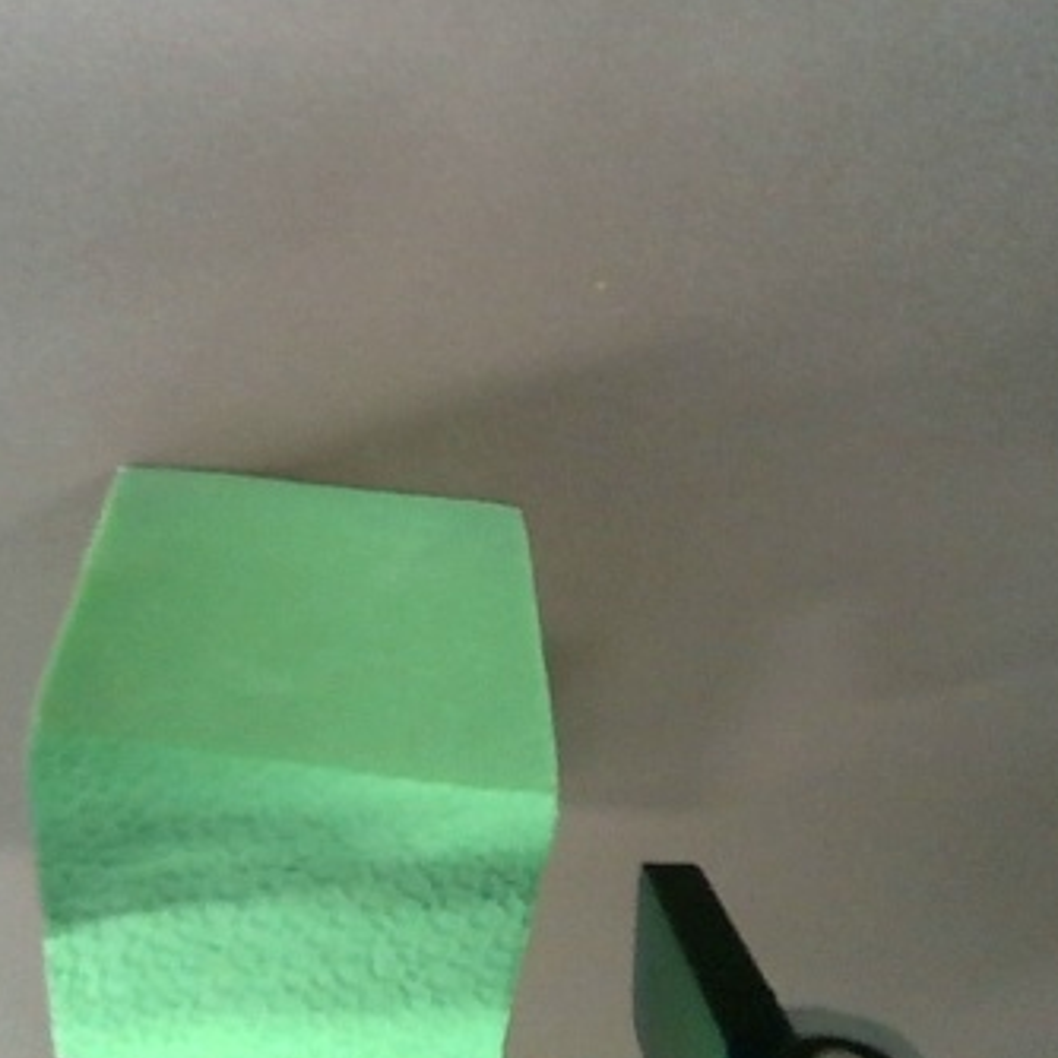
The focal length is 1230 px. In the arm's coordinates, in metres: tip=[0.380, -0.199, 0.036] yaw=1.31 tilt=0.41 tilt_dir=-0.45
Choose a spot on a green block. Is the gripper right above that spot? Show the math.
Green block: pixel (293, 780)
Where the gripper would land: (278, 924)
Error right in the picture ≈ 0.005 m
Error up in the picture ≈ 0.042 m
Picture right, in the arm's axes = (cos(yaw), sin(yaw)) = (cos(1.31), sin(1.31)) = (0.258, 0.966)
Picture up, in the arm's axes = (-sin(yaw), cos(yaw)) = (-0.966, 0.258)
Move = error right × picture right + error up × picture up = 0.005 × (0.258, 0.966) + 0.042 × (-0.966, 0.258) = (-0.039, 0.016) m
Target = tip + move = (0.380, -0.199) + (-0.039, 0.016) = (0.341, -0.183) m
Distance to move = √((-0.039)² + 0.016²) = 0.042 m
Lined up (within 0.02 m)? 0.042 ≥ 0.02, so no
